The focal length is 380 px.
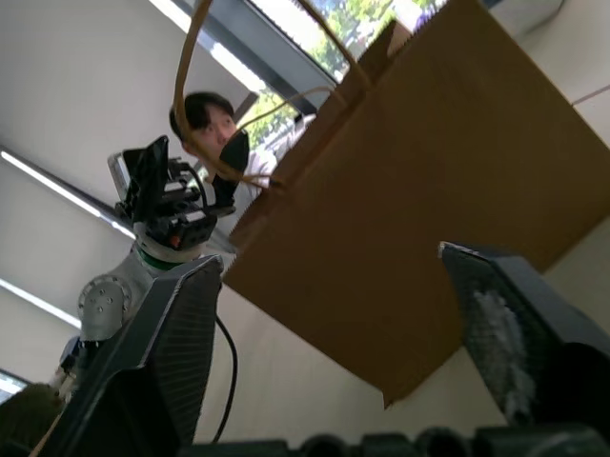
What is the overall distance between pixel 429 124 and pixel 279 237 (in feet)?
0.33

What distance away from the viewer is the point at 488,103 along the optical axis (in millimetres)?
191

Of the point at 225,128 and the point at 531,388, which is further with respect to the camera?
the point at 225,128

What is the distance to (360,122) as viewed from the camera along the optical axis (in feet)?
0.64

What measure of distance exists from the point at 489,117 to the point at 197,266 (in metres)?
0.17

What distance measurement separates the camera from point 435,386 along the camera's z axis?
238 mm

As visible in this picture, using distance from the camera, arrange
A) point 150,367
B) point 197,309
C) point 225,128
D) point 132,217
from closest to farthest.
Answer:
point 150,367 < point 197,309 < point 132,217 < point 225,128

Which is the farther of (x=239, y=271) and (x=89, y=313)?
(x=89, y=313)

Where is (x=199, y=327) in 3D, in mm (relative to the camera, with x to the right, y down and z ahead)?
(-22, 22, 84)

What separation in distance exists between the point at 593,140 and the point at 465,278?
0.17 m

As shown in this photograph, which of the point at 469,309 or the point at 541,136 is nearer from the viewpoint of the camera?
the point at 469,309

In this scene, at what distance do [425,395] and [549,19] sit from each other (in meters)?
0.44

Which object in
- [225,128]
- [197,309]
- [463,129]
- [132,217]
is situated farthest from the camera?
[225,128]

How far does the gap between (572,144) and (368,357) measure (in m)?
0.17

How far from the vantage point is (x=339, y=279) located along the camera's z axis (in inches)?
8.92

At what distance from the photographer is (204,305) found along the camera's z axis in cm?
8.9

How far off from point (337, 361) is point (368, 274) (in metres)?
0.06

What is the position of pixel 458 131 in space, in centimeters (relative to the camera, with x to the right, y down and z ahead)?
(8.4, -5.1, 19.6)

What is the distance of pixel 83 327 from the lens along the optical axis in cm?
36.4

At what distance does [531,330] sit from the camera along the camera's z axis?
0.209 feet

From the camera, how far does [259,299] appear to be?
0.23 m

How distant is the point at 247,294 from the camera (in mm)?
229

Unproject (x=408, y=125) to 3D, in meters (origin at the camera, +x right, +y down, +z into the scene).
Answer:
(0.057, -0.054, 0.196)
